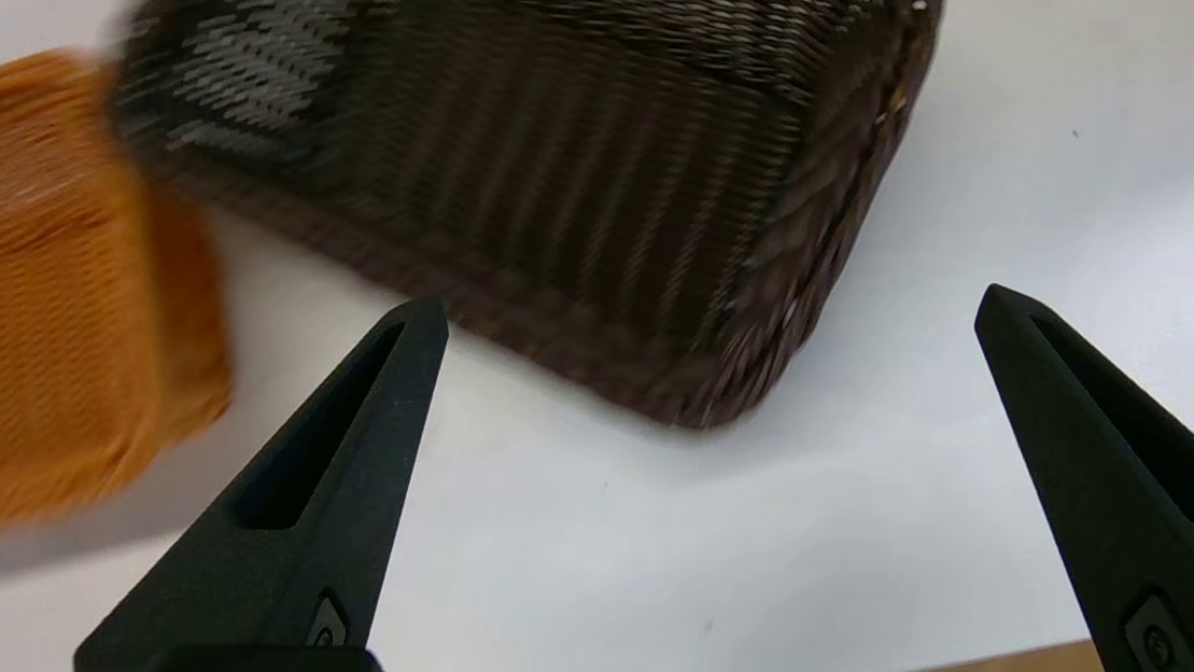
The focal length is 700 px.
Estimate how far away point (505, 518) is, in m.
0.34
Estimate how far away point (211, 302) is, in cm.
35.8
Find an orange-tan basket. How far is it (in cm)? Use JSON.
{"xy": [54, 293], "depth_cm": 39.3}
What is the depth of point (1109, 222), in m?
0.31
